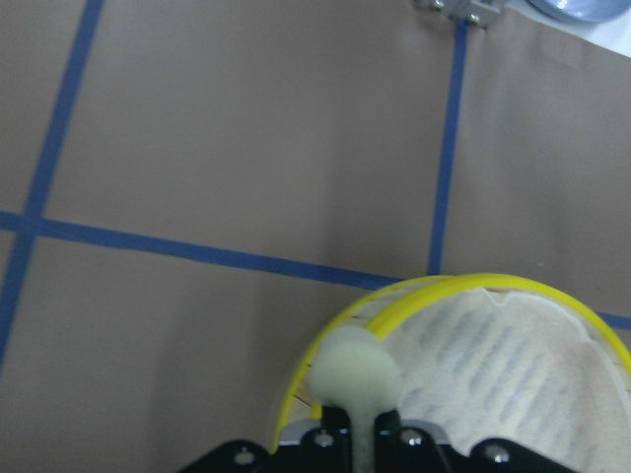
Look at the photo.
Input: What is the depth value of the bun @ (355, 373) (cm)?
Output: 13.4cm.
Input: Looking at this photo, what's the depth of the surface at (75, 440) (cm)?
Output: 23.3cm.
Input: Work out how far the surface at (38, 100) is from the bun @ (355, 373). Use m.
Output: 0.238m.
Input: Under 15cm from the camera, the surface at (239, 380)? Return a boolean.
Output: False
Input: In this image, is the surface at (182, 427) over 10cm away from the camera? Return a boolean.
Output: True
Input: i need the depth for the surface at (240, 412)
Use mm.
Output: 259mm.
